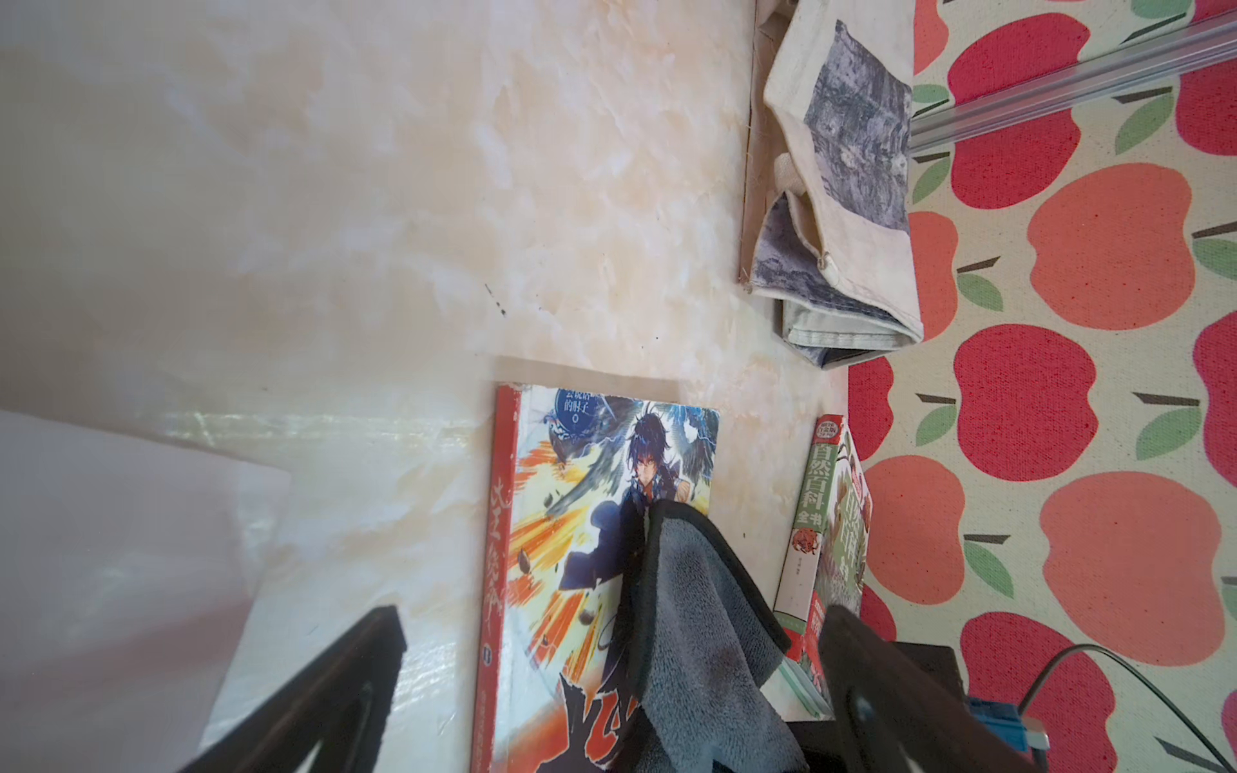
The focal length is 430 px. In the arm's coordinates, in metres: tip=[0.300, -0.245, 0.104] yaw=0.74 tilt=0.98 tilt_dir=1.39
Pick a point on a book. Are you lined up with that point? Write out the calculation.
Book: pixel (575, 536)
Spot straight below the gripper: (417, 541)
Gap right in the image ≈ 0.063 m
Gap up in the image ≈ -0.009 m
Image right, in the arm's axes = (cos(yaw), sin(yaw)) = (cos(0.74), sin(0.74)) = (0.738, 0.674)
Image up, in the arm's axes = (-sin(yaw), cos(yaw)) = (-0.674, 0.738)
Move = gap right × image right + gap up × image up = 0.063 × (0.738, 0.674) + (-0.009) × (-0.674, 0.738) = (0.053, 0.036) m
Target = tip + move = (0.300, -0.245) + (0.053, 0.036) = (0.353, -0.209) m
Distance to move = √(0.053² + 0.036²) = 0.064 m
Lined up (within 0.02 m)? 0.064 ≥ 0.02, so no
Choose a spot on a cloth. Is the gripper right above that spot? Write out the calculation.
Cloth: pixel (697, 603)
Spot straight below the gripper: (417, 541)
Gap right in the image ≈ 0.120 m
Gap up in the image ≈ -0.047 m
Image right, in the arm's axes = (cos(yaw), sin(yaw)) = (cos(0.74), sin(0.74)) = (0.738, 0.674)
Image up, in the arm's axes = (-sin(yaw), cos(yaw)) = (-0.674, 0.738)
Move = gap right × image right + gap up × image up = 0.120 × (0.738, 0.674) + (-0.047) × (-0.674, 0.738) = (0.120, 0.046) m
Target = tip + move = (0.300, -0.245) + (0.120, 0.046) = (0.420, -0.199) m
Distance to move = √(0.120² + 0.046²) = 0.129 m
Lined up (within 0.02 m)? 0.129 ≥ 0.02, so no
